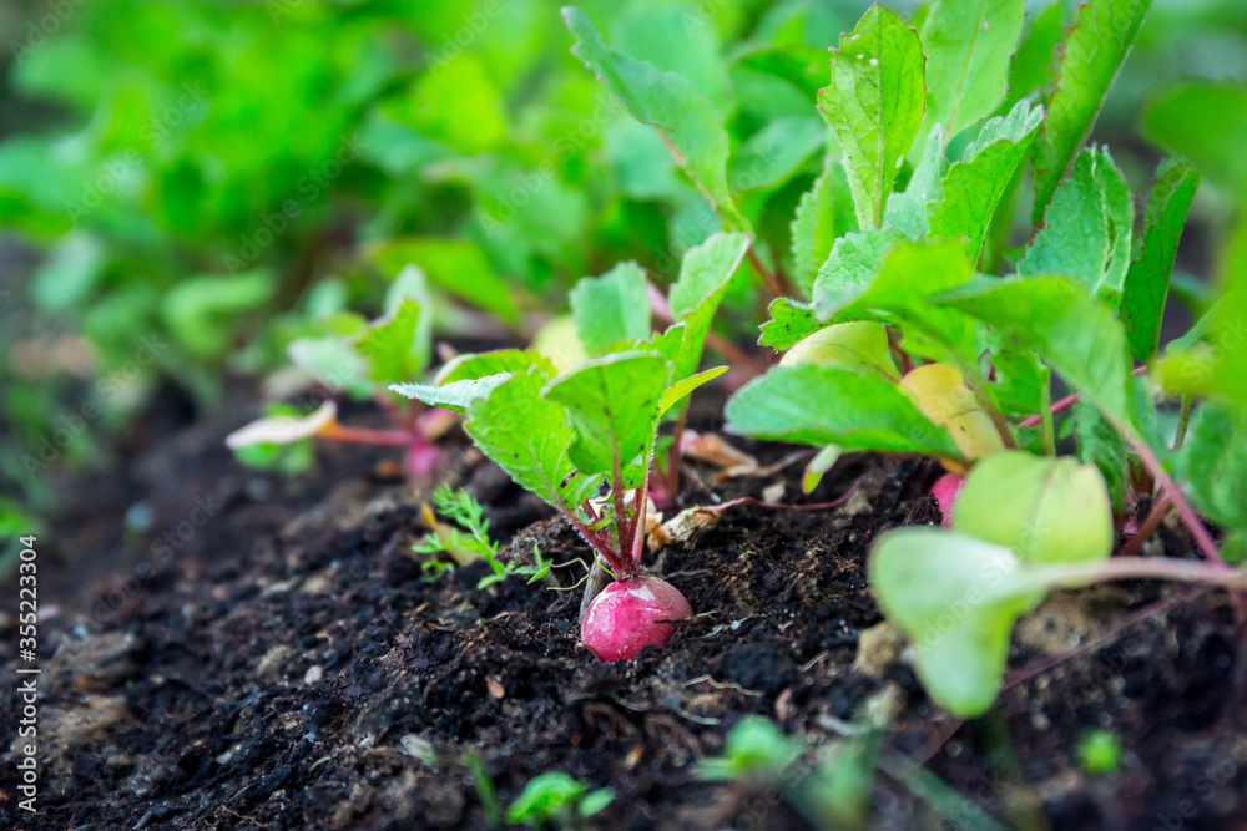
* **nearer of the small sprout @ (469, 541) and the radish plant @ (597, 425):** the radish plant
* **the green leaf @ (834, 411) z-depth:** 0.295 metres
* **width across the small sprout @ (469, 541):** 0.024 metres
* **the radish plant @ (597, 425) width, estimated:** 0.065 metres
* **the radish @ (632, 617) actual length:** 0.027 metres
